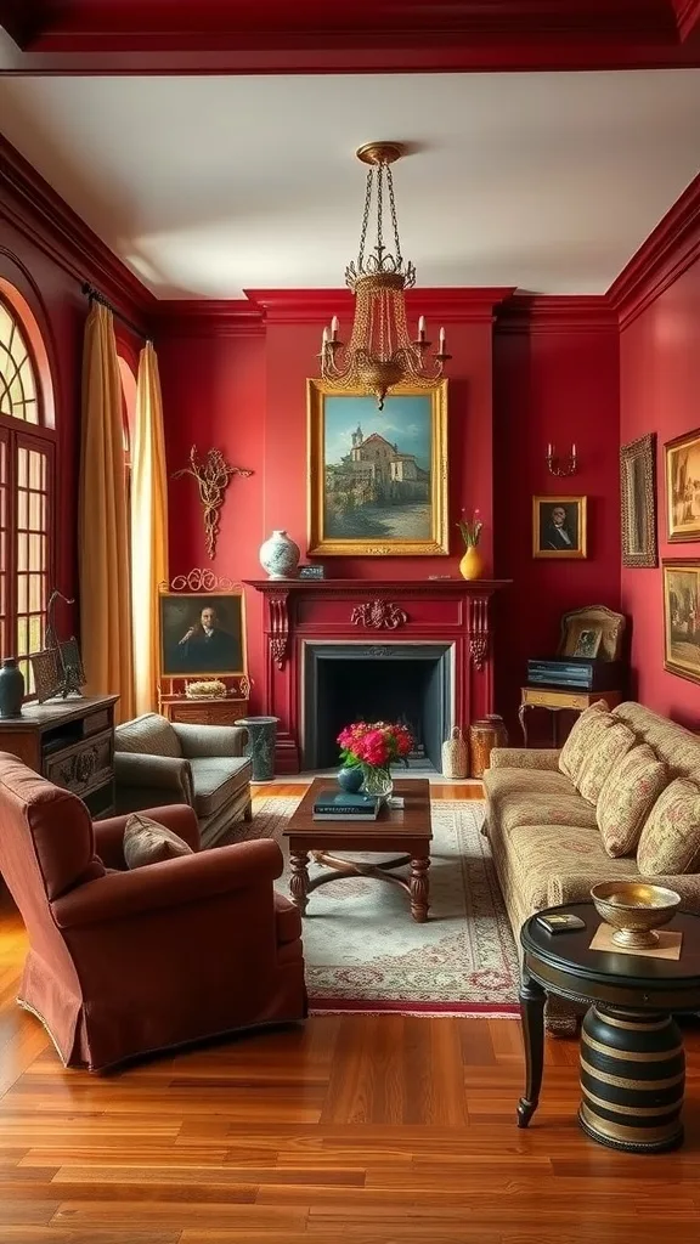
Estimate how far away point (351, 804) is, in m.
4.938
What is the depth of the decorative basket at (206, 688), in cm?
796.9
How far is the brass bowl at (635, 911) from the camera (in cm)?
292.0
